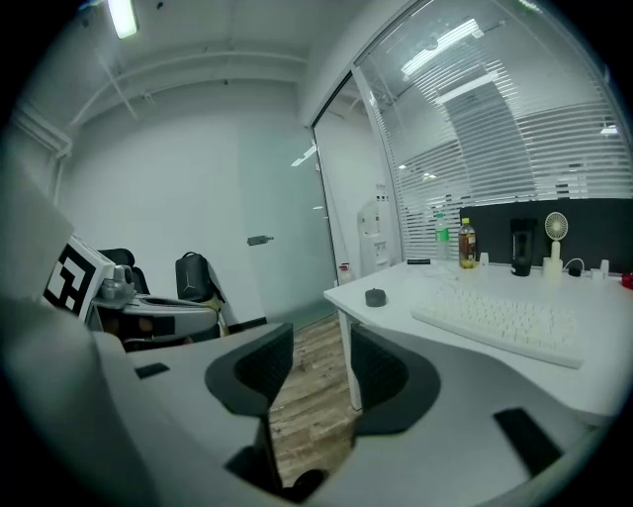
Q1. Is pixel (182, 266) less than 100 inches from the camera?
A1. Yes

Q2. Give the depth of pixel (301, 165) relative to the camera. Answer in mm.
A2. About 1485 millimeters from the camera.

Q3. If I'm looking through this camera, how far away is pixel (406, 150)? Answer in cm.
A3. Roughly 71.7 centimeters.

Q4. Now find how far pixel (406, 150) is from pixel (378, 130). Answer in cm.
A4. Best guess: 24.9 centimeters.

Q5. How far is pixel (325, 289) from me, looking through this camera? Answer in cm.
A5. About 168.1 centimeters.

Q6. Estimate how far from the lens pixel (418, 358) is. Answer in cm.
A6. Depth: 5.3 centimeters.

